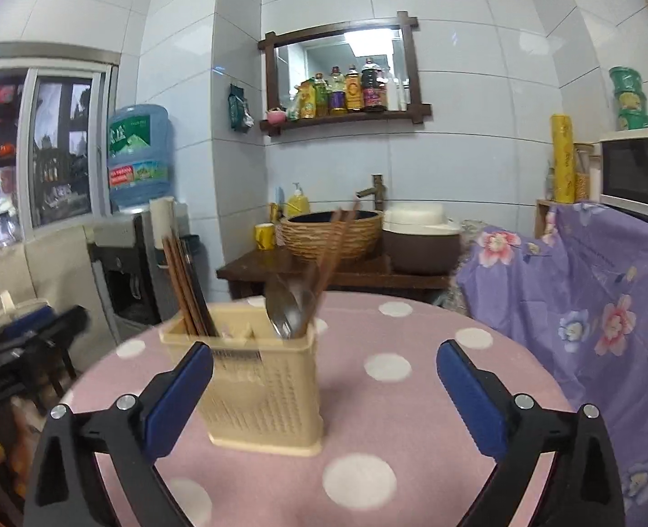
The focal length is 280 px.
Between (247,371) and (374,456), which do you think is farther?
(374,456)

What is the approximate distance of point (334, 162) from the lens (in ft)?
3.93

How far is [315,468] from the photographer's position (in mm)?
235

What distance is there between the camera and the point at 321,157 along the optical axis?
1.21 m

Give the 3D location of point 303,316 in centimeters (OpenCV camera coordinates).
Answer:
(-1.8, 4.6, 23.7)

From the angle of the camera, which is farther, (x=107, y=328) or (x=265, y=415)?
(x=107, y=328)

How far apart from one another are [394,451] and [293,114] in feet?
4.01

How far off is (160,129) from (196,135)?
5.84 inches

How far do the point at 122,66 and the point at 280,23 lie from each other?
0.82 metres

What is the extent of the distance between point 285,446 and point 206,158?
3.210 ft

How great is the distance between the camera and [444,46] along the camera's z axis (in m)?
0.88

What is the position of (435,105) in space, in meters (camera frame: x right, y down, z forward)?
(0.480, -0.678, 0.993)

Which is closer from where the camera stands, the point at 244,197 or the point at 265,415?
the point at 265,415

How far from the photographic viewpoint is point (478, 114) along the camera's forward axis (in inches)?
37.27

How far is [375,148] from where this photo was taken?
112.8cm

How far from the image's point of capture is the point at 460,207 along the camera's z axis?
1096mm

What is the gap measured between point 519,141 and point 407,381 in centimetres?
116.2

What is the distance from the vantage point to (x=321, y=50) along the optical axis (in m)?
1.05

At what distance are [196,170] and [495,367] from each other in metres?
1.09

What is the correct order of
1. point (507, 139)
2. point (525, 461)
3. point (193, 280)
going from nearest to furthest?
point (525, 461)
point (193, 280)
point (507, 139)

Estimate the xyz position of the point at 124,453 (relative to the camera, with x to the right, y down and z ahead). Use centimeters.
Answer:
(-4.9, 4.6, 4.3)

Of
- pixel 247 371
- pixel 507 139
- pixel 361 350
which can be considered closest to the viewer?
pixel 247 371

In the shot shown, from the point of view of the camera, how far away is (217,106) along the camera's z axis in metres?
0.89
